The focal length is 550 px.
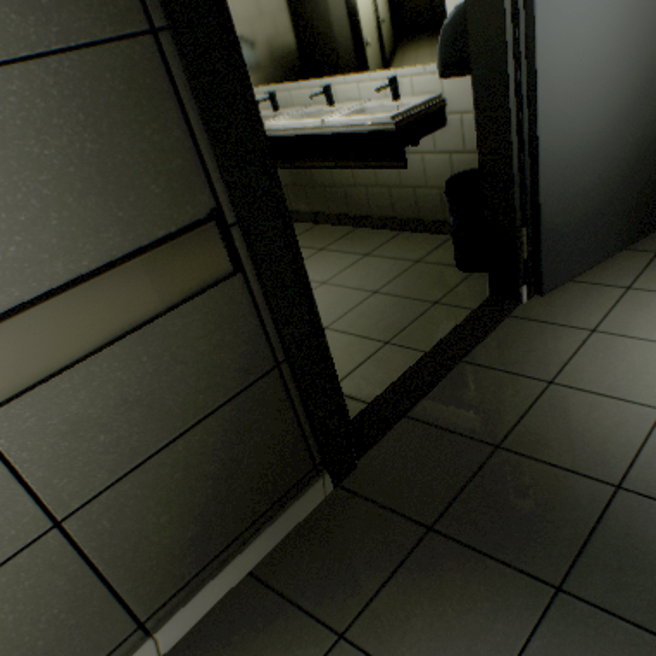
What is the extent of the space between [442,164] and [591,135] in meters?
1.35

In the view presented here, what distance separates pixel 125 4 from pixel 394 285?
2585 millimetres

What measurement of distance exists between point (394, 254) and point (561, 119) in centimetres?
171

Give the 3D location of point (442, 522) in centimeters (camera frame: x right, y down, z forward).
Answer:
(43, 73, 194)

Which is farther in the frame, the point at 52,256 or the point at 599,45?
the point at 599,45

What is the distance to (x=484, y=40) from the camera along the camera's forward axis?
2685mm

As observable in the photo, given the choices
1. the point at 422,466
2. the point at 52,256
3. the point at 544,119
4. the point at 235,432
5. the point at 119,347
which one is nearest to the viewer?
the point at 52,256

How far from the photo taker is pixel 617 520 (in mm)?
1735

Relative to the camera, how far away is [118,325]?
1.50 m

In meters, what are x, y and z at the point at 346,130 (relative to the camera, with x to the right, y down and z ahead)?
(0.15, -1.27, 3.89)

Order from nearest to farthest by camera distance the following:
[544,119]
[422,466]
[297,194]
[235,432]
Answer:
1. [235,432]
2. [422,466]
3. [544,119]
4. [297,194]

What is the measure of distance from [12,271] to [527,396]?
1998mm

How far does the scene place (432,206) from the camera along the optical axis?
441 centimetres

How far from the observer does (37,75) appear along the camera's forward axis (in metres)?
1.36

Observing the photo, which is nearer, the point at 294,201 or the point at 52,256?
the point at 52,256

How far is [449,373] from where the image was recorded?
2.76m

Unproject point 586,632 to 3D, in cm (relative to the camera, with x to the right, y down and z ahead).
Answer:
(76, 89, 143)

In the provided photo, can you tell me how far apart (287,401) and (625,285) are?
7.24 feet

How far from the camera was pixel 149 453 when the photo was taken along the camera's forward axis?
1657 millimetres

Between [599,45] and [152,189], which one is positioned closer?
[152,189]

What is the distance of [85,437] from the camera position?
5.00ft

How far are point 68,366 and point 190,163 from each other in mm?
634

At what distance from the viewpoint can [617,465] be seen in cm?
195
